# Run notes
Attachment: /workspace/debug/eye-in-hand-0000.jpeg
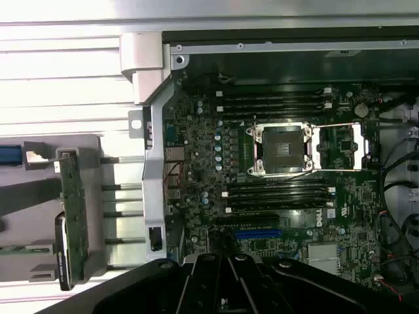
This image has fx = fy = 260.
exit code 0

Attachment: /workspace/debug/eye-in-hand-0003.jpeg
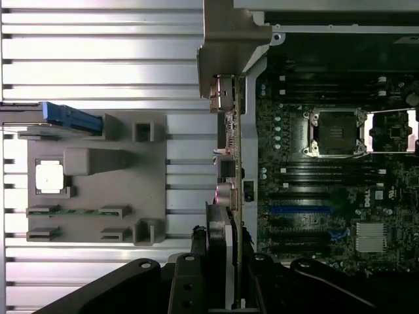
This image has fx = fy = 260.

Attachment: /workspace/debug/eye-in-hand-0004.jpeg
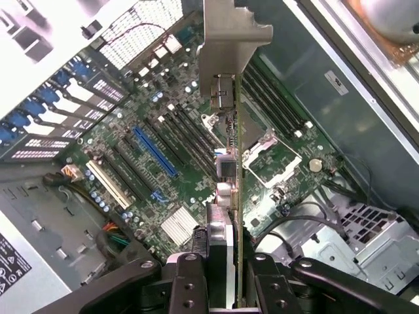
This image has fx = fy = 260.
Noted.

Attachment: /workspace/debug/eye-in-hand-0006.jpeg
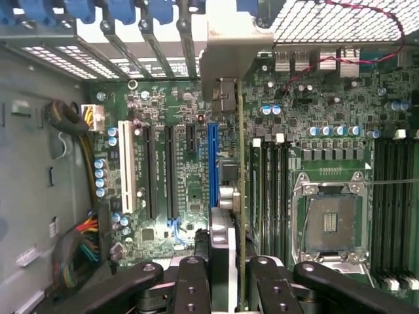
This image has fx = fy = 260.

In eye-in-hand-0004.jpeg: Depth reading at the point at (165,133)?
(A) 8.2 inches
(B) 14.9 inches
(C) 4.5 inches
(B)
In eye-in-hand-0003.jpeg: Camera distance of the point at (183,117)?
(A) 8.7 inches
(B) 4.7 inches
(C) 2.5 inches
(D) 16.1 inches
(D)
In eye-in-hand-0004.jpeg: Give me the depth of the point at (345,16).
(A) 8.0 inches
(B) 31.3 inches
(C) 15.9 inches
(C)
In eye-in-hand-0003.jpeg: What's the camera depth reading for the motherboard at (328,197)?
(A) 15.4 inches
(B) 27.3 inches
(A)
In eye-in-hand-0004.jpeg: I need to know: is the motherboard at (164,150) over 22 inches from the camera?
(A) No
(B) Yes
(A)
